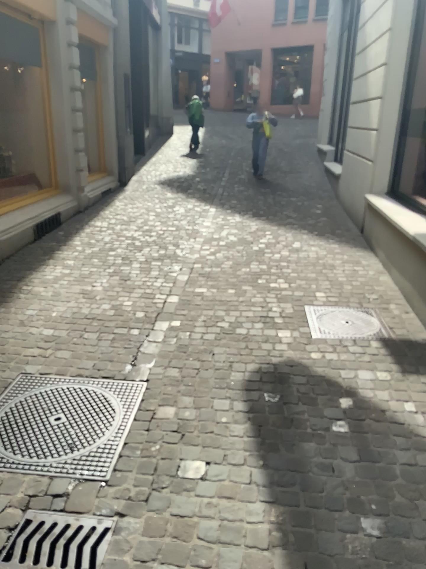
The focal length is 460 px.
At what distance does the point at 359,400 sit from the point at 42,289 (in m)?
2.93

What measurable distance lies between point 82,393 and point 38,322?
3.51 feet

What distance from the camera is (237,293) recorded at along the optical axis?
14.0 feet

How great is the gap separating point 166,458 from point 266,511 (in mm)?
549

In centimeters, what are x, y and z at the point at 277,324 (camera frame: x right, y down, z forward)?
(51, 36, 366)

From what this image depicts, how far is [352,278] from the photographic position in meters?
4.59

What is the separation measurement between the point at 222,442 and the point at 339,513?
66cm

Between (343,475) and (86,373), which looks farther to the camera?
(86,373)

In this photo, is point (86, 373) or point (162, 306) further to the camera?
point (162, 306)

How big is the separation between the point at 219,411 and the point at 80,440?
761 millimetres

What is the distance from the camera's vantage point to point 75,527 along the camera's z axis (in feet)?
6.19

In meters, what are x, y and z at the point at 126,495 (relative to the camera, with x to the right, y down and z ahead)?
(-0.37, 0.95, 2.03)

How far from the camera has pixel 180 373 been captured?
299cm

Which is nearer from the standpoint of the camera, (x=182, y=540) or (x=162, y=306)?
(x=182, y=540)

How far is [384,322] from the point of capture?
366cm

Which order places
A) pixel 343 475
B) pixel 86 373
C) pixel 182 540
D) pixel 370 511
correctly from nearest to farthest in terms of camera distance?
pixel 182 540, pixel 370 511, pixel 343 475, pixel 86 373

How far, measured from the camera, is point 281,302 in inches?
160

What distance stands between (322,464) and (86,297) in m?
2.60

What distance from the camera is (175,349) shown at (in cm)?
329

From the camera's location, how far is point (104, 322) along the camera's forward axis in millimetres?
3660

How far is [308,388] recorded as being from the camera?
2.81 metres

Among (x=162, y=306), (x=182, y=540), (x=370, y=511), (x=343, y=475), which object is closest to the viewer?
(x=182, y=540)

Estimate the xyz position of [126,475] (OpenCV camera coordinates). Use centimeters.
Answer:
(-40, 91, 214)
